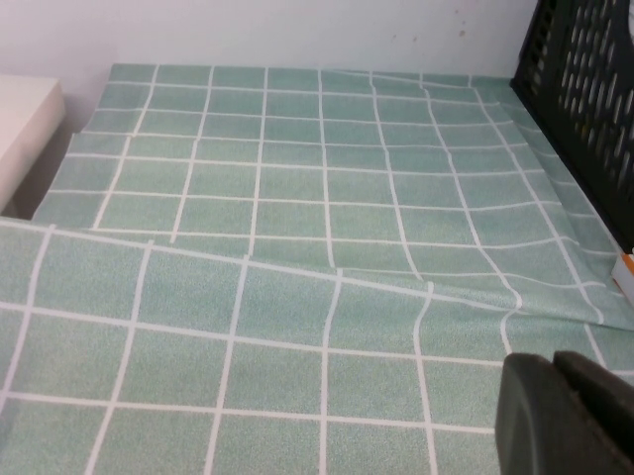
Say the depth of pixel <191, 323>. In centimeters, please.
30.9 cm.
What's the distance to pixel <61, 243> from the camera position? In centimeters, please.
30.0 cm.
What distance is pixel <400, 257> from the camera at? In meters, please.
0.378 m.
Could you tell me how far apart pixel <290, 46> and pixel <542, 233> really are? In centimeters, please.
28.8 cm.
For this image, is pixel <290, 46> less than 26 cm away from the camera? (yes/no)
No.
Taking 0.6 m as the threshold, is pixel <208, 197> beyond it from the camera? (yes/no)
No.
